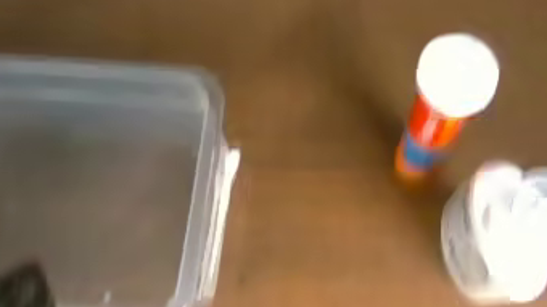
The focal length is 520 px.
Could you check if the white cap at column 443, row 108 is closer to the camera than 0.15 m? Reply YES or NO.
Answer: NO
Distance, pixel column 137, row 269 to pixel column 12, row 12 (meters)?
Answer: approx. 0.234 m
quick check: pixel column 166, row 193 or the white jar at column 509, row 232 closer to cam?
Answer: the white jar at column 509, row 232
Figure out whether pixel column 237, row 185 or pixel column 515, row 198 is nearer the camera.
Answer: pixel column 515, row 198
Tell me how far into the scene pixel column 137, row 269 sits, measured from the camera. (in meters)
Answer: approx. 0.351 m
how far pixel column 441, row 2 from the white cap at column 443, row 108
(in meters)
Answer: approx. 0.195 m
How far is pixel column 441, row 2 from where the picture was taken (meters)?
Answer: approx. 0.378 m
